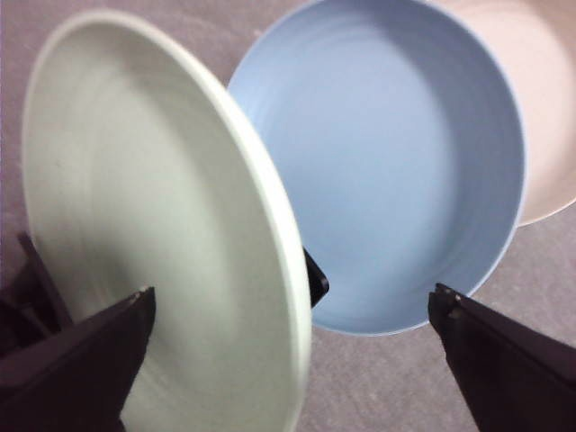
Give the lateral move that would center the gripper on the blue plate at (405, 162). Measure in cm.
Right by 6.5 cm.
Give the lateral move that would center the gripper on the beige plate at (540, 90). Measure in cm.
Right by 19.3 cm.
Give the lateral move that would center the gripper on the pale green plate at (136, 216). Measure in cm.
Left by 7.7 cm.
